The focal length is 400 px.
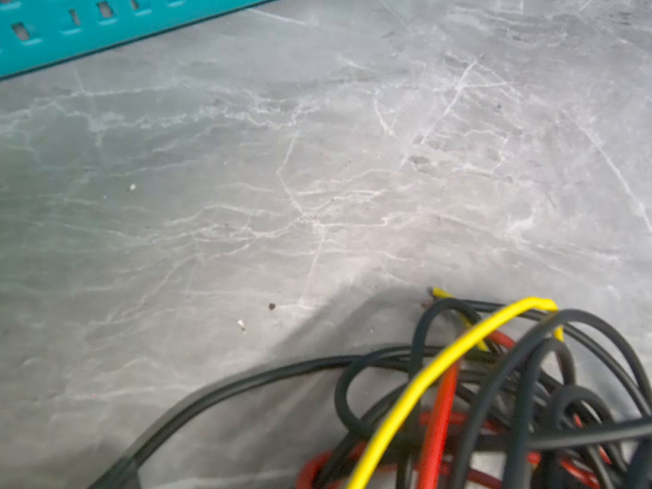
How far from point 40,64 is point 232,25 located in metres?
0.063

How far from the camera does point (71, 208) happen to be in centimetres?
11.9

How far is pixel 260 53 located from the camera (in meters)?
0.149

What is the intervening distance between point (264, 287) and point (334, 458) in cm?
4.8

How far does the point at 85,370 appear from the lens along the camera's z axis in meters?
0.105

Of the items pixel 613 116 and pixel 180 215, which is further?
pixel 613 116

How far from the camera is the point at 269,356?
0.370 ft

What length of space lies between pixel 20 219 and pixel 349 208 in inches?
3.75

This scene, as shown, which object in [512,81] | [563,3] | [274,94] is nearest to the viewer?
[274,94]

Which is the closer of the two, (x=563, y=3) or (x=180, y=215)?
(x=180, y=215)

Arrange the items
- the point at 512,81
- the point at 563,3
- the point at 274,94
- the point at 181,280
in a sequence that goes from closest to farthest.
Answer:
1. the point at 181,280
2. the point at 274,94
3. the point at 512,81
4. the point at 563,3

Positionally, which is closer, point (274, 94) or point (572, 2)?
point (274, 94)

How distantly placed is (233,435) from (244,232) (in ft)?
0.178

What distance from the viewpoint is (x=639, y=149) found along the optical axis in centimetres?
16.5

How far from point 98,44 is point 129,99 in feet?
0.058

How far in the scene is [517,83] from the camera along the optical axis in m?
0.166

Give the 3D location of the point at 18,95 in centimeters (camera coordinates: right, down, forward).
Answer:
(-9.5, -4.3, 12.8)

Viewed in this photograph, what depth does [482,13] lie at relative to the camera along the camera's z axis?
0.581ft

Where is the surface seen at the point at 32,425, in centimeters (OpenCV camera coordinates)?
(-7.1, 4.2, 9.9)

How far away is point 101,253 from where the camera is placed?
11.6cm

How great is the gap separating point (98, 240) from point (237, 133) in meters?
0.053

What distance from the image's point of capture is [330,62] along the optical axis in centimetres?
15.3

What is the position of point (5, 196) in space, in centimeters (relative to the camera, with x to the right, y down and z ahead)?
(-9.1, -1.3, 11.7)
